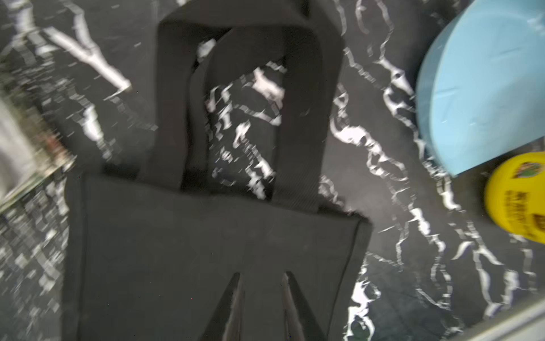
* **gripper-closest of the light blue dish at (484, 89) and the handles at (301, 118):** the handles
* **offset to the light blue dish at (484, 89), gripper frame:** 20.0 cm to the right, 7.4 cm up and 12.7 cm forward
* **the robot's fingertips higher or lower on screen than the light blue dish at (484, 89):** lower
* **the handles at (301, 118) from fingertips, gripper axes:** 3.2 cm to the right, 5.1 cm up and 11.5 cm forward
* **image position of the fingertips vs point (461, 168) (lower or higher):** lower
